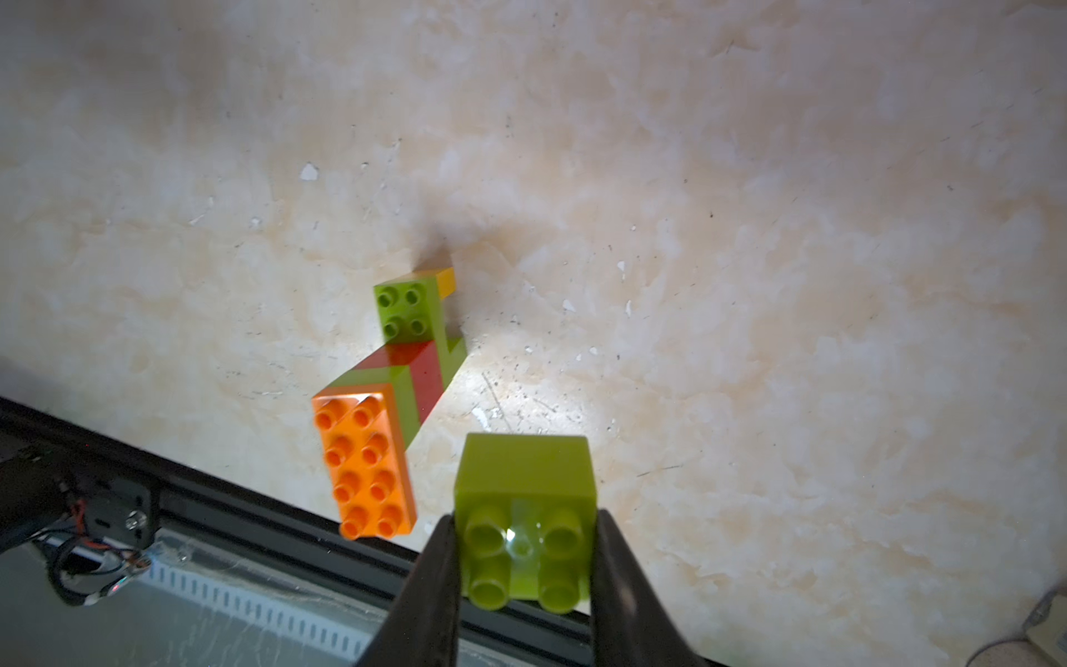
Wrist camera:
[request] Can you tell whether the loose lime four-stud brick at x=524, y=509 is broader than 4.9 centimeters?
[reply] no
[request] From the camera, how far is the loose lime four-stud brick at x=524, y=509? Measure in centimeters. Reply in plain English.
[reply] The camera sees the loose lime four-stud brick at x=524, y=509 at a depth of 8.3 centimeters.
